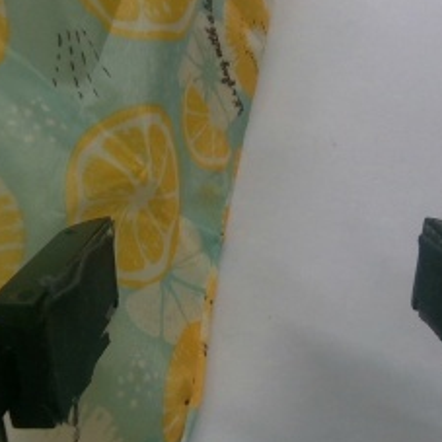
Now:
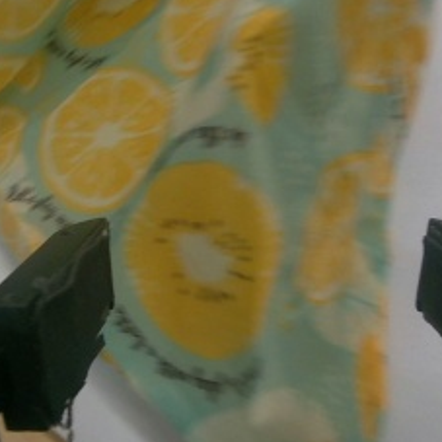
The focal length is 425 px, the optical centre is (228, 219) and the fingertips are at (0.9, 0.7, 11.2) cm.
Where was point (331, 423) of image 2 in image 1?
[117, 430]
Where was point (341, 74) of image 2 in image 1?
[99, 20]
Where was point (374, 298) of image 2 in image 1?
[202, 281]
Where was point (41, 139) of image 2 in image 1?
out of view
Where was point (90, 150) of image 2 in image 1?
out of view
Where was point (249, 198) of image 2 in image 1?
out of view
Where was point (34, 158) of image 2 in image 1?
out of view
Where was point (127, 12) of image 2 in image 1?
out of view
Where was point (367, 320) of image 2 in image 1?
[189, 305]
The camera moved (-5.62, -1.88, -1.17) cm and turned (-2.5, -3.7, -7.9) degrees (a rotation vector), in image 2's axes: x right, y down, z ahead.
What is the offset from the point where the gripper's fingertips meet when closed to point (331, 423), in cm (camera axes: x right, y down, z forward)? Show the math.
In image 1: (117, 430)
Lens distortion: small
Without the rotation = (117, 430) rotated by (2.5, 3.7, 7.9) degrees = (122, 390)
Parallax in x = 122 − 331 = -209 px
Pixels from centre = 122 − 228 = -106 px
Depth = (focal length × move right − pixels from centre × move ahead) ÷ parallax = (425 × (-5.62) − (-106) × (-1.17)) ÷ (-209) = (-2388.5 − 124.02) ÷ (-209) = -2512.52 ÷ (-209) = 12.0 cm
Right of the camera = (x − centre x) × depth ÷ focal length = (331 − 228) × 12.0 ÷ 425 = 2.9 cm
Down from the camera = (y − centre y) × depth ÷ focal length = (423 − 219) × 12.0 ÷ 425 = 5.8 cm
From the fingertips = (right, down, depth) − fingertips = (2.9, 5.8, 12.0) − (0.9, 0.7, 11.2) = (2.0, 5.1, 0.8) cm
Between the fingers? no
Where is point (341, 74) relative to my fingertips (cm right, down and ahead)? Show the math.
In image 1: (99, 20)
Lens distortion: small
Without the rotation = (99, 20) rotated by (2.5, 3.7, 7.9) degrees = (156, -14)
Parallax in x = 156 − 341 = -185 px
Pixels from centre = 156 − 228 = -72 px
Depth = (focal length × move right − pixels from centre × move ahead) ÷ parallax = (425 × (-5.62) − (-72) × (-1.17)) ÷ (-185) = (-2388.5 − 84.24) ÷ (-185) = -2472.74 ÷ (-185) = 13.4 cm
Right of the camera = (x − centre x) × depth ÷ focal length = (341 − 228) × 13.4 ÷ 425 = 3.6 cm
Down from the camera = (y − centre y) × depth ÷ focal length = (74 − 219) × 13.4 ÷ 425 = -4.6 cm
From the fingertips = (right, down, depth) − fingertips = (3.6, -4.6, 13.4) − (0.9, 0.7, 11.2) = (2.7, -5.3, 2.2) cm
Between the fingers? no
